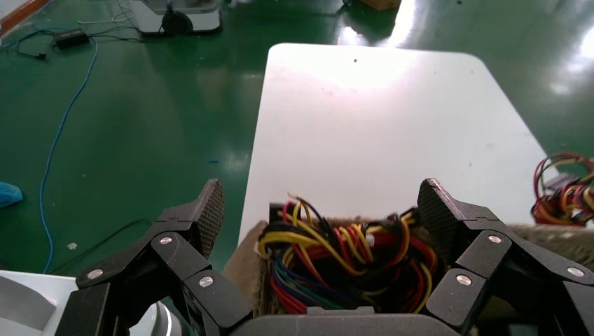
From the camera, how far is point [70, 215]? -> 1.321 meters.
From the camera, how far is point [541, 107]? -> 1.871 meters.
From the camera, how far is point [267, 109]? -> 0.671 meters.
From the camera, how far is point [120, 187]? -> 1.423 meters.
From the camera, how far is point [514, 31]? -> 2.483 meters.
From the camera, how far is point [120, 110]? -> 1.770 meters.
